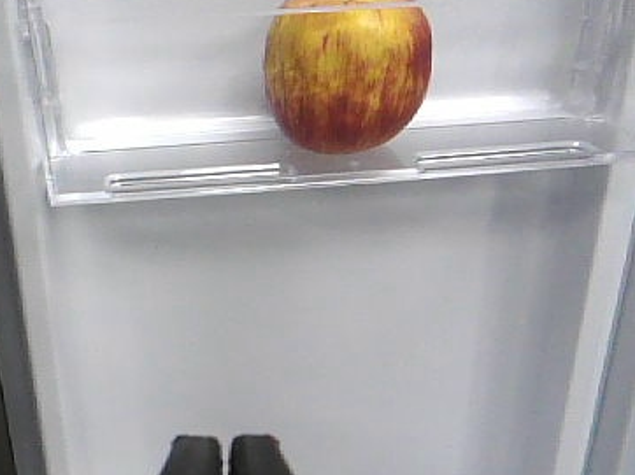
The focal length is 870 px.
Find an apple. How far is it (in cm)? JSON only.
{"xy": [348, 72], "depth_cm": 35.0}
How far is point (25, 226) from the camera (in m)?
0.405
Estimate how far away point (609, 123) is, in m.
0.431
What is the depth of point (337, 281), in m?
0.485
